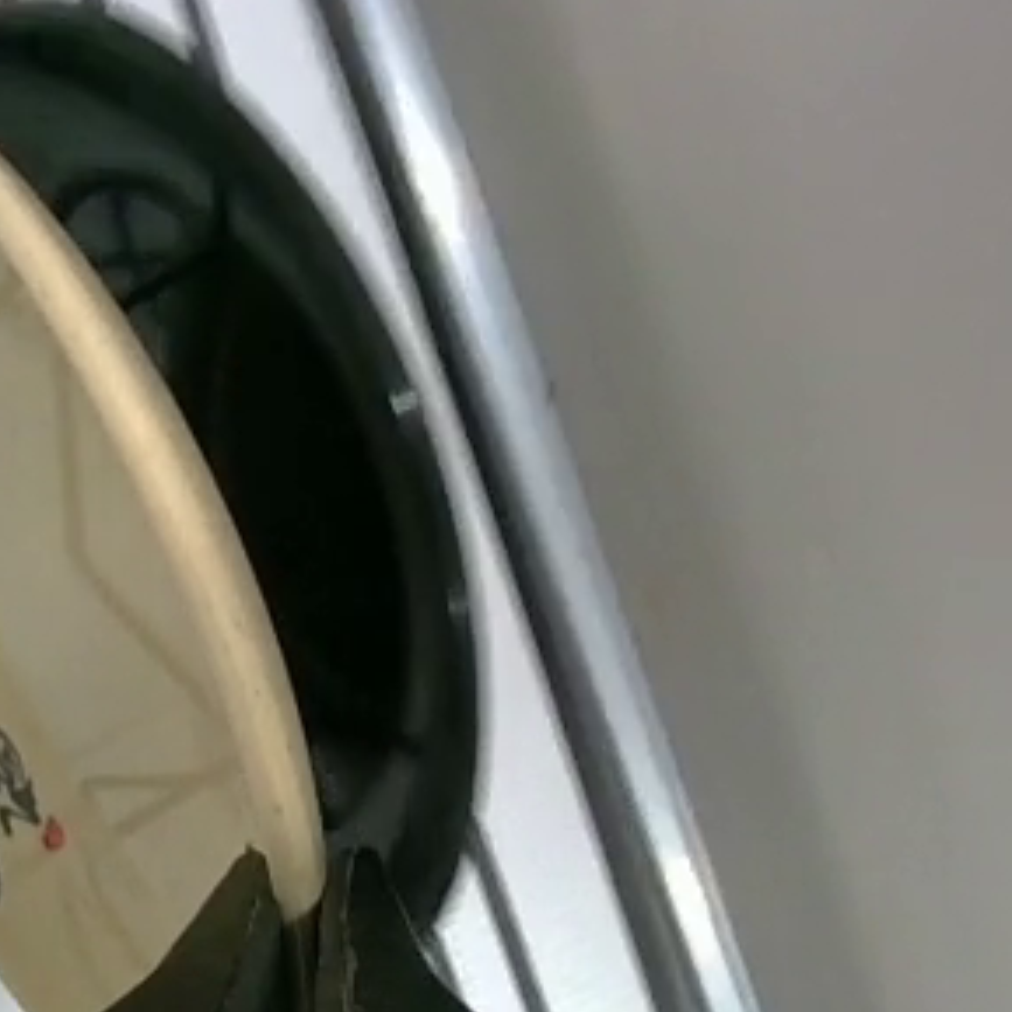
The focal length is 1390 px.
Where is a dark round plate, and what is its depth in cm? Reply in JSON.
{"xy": [337, 520], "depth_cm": 16.1}
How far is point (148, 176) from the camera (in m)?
0.163
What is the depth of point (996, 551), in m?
0.311
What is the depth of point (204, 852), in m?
0.166
